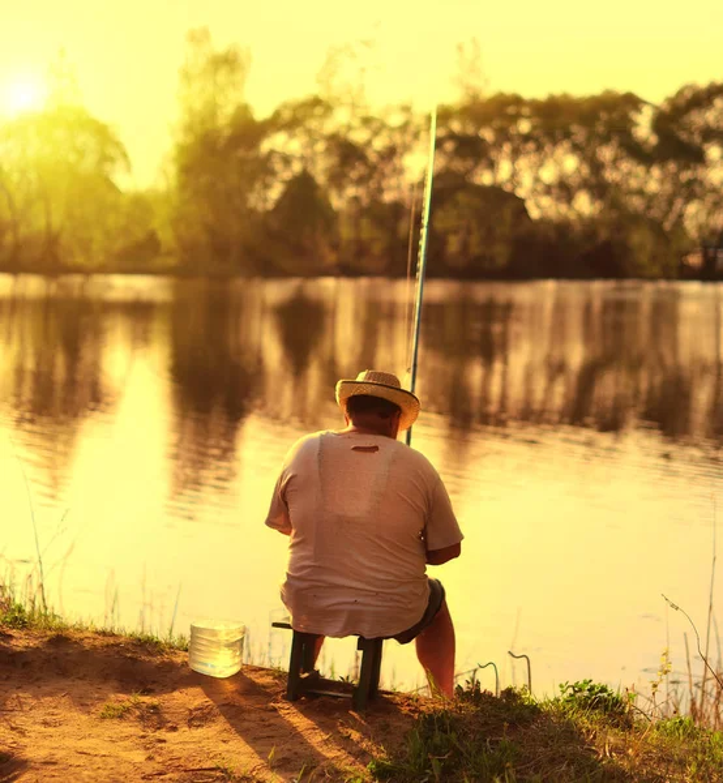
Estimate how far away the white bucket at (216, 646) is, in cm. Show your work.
Edges: (188, 649), (244, 649)
True size ≈ 19.8 cm
Size in pixels = 244 - 188 = 56 px
Focal length ≈ 1410 px
Distance = focal length · true size / size in pixels = 1410 · 19.8 / 56 = 498.5 cm
